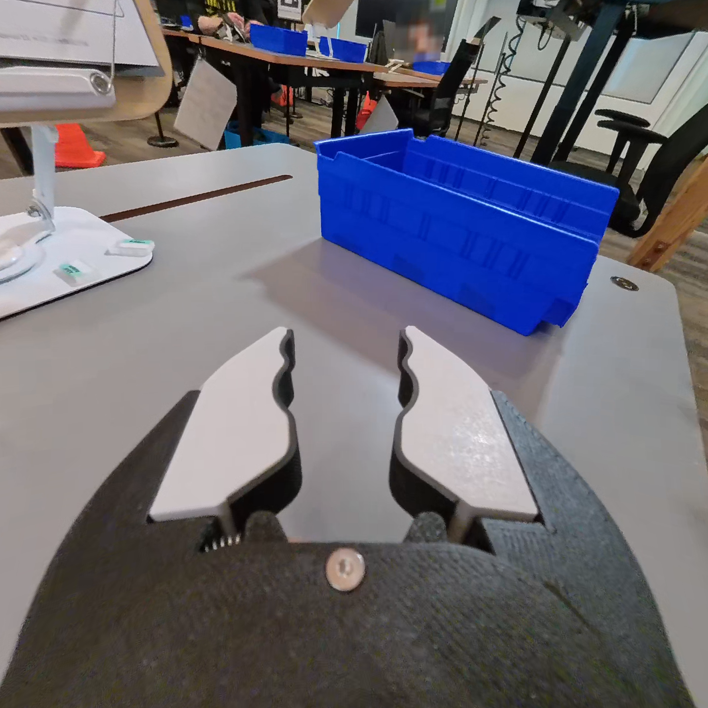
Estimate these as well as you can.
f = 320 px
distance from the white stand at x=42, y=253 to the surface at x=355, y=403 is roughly 320 millimetres
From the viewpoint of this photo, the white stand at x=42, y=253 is 291 millimetres away.
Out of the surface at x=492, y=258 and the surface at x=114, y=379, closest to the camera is the surface at x=114, y=379.
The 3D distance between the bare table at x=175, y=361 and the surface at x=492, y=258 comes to 274 millimetres.
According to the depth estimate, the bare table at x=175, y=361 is 232 millimetres from the camera.
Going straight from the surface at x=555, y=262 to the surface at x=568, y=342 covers 100 millimetres.
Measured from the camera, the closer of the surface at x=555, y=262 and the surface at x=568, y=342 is the surface at x=555, y=262.
